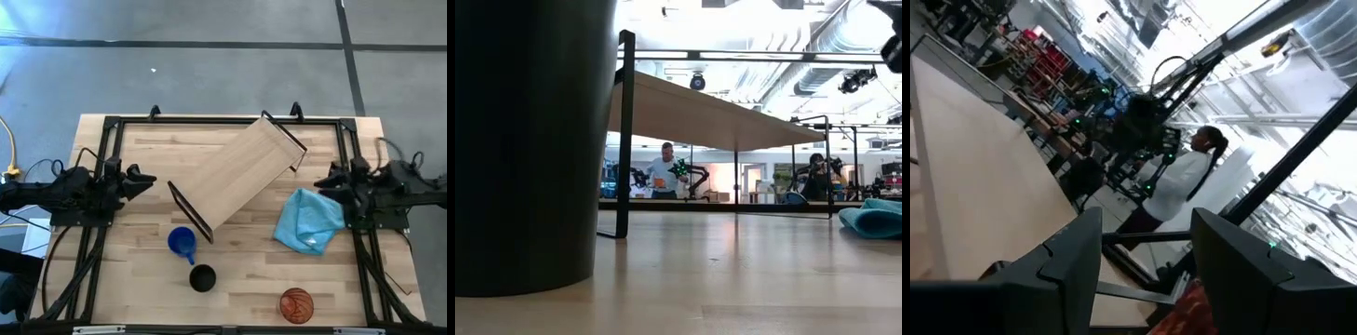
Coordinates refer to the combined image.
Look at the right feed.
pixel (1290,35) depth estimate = 3.08m.
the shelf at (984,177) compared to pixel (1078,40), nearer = The shelf at (984,177).
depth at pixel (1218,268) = 0.08m.
